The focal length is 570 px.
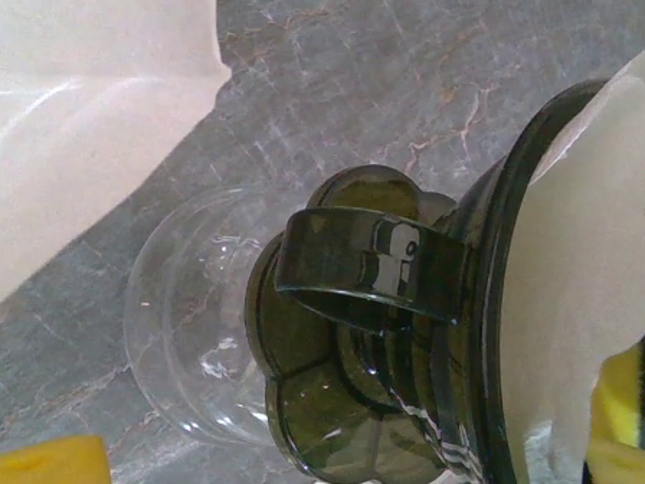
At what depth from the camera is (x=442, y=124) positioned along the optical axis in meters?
0.345

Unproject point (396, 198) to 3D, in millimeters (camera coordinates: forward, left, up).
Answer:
(172, -22, 13)

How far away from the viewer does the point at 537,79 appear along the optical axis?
0.414 meters

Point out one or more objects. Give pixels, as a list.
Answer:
- dark green dripper (364, 339)

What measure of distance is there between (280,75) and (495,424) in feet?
0.734

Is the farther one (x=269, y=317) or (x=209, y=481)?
(x=209, y=481)

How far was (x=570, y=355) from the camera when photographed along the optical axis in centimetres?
8.1

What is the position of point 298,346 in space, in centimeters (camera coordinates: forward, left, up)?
(14.9, 0.6, -2.8)

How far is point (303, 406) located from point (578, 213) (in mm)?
91

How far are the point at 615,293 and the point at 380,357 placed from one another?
70mm

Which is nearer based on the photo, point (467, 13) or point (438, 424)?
point (438, 424)

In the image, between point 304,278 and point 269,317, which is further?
point 269,317

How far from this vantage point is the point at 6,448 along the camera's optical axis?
0.629 ft

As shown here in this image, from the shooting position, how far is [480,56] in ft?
1.223

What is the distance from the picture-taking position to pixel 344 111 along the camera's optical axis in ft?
0.978

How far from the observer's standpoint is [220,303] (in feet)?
0.808

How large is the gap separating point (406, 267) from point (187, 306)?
168 millimetres

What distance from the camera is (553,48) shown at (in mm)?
431
